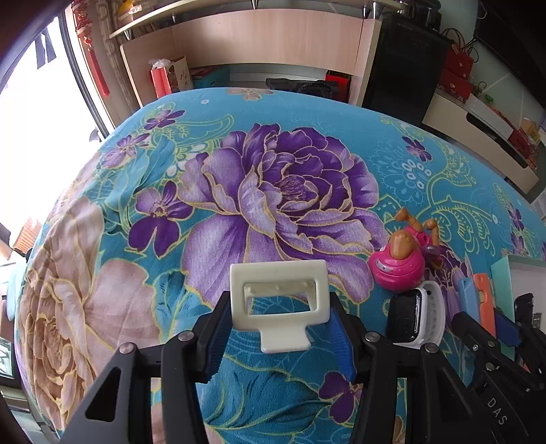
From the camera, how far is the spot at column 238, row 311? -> 9.9 cm
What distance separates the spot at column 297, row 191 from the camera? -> 18.2 cm
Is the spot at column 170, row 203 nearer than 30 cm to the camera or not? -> Yes
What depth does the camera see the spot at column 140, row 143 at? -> 21.8 cm
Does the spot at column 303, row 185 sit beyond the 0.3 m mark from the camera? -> No
